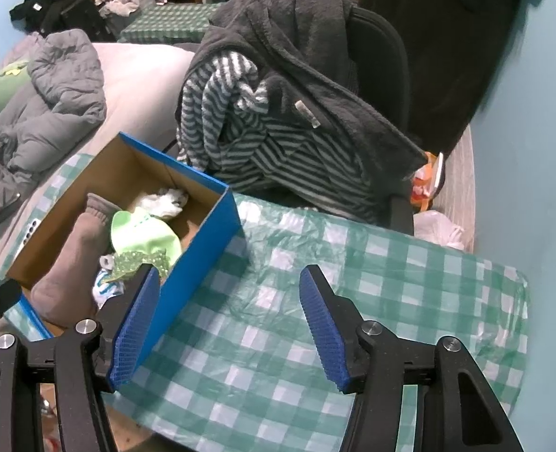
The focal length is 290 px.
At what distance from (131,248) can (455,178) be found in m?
1.117

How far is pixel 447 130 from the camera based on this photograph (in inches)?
38.26

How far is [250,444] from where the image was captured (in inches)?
12.15

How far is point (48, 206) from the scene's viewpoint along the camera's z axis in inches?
17.83

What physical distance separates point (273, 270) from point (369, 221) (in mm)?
362

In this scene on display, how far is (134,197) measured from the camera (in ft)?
1.516

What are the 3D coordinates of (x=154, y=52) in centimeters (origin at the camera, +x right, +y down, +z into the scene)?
(-54.3, -79.4, 107.4)

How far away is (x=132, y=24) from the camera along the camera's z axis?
1.411 meters

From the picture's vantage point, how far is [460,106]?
856 millimetres

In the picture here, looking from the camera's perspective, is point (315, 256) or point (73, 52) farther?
point (73, 52)

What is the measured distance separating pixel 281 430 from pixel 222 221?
11.64 inches

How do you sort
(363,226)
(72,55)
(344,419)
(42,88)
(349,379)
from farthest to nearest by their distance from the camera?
(72,55) → (42,88) → (363,226) → (344,419) → (349,379)

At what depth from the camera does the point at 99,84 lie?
0.955 metres

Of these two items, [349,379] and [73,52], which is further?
[73,52]

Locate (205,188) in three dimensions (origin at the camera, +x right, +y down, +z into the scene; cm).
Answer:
(-9.5, -4.9, 37.4)

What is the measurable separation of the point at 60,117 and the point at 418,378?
1.106m

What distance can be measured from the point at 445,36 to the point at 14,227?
5.200 ft

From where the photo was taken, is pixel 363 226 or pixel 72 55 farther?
pixel 72 55

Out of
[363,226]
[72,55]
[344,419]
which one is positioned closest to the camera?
[344,419]

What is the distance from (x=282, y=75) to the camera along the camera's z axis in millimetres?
482

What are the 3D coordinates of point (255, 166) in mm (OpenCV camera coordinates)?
(-51, -138, 665)

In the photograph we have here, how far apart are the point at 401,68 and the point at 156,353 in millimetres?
600

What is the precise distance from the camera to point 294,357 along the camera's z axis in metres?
0.363
